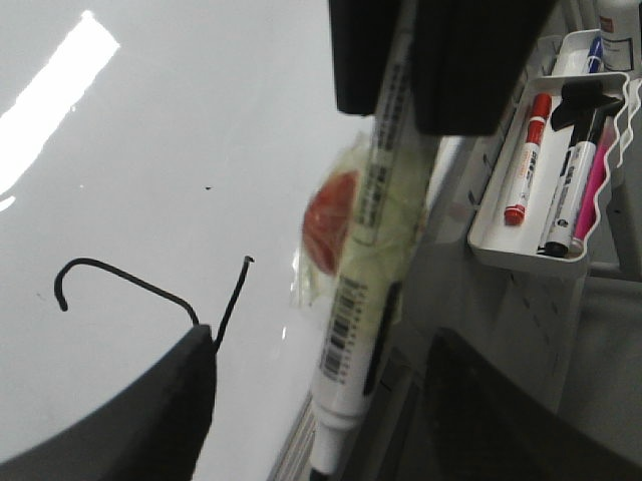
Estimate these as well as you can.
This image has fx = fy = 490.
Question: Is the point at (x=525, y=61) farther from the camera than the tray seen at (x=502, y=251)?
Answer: No

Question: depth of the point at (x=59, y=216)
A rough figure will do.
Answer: 214 mm

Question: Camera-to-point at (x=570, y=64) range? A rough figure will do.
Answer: 523 mm

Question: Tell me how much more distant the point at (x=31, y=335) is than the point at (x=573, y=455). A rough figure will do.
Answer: 128 mm

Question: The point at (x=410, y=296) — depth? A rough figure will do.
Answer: 338 mm

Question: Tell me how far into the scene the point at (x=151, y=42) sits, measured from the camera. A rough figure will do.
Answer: 254 mm

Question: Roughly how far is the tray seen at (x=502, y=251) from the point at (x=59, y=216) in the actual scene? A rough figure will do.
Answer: 301 mm

